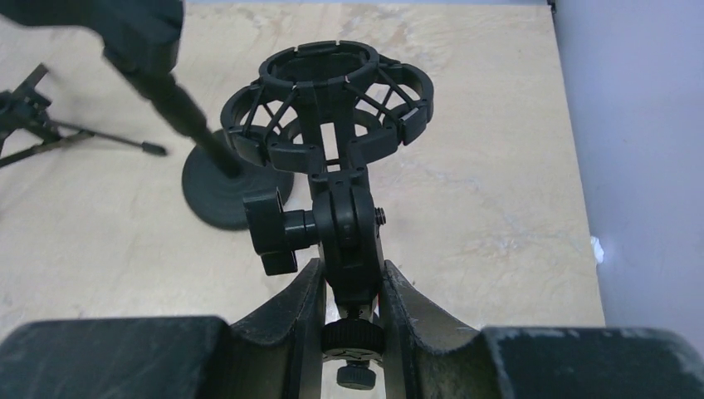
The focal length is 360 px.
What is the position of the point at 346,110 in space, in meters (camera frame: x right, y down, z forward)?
(-0.005, -0.039, 0.150)

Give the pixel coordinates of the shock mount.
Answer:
(328,150)

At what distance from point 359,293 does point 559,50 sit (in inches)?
18.26

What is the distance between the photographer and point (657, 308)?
292 millimetres

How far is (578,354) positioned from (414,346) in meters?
0.037

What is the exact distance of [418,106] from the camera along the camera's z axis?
145 mm

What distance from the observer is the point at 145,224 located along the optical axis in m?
0.351

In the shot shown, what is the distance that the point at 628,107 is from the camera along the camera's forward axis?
1.096ft

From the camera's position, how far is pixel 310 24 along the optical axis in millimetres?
423

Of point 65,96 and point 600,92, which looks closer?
point 600,92

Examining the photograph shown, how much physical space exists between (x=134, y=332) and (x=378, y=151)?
0.351ft

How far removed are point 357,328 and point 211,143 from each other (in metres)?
0.220

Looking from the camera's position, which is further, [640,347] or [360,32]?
[360,32]

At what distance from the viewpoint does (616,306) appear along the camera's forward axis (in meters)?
0.338

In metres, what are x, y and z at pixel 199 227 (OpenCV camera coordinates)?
(-0.155, 0.022, 0.349)

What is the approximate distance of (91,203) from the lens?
0.358 metres

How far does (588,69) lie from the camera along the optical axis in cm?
39.2

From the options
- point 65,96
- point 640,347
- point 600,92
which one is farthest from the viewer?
point 65,96
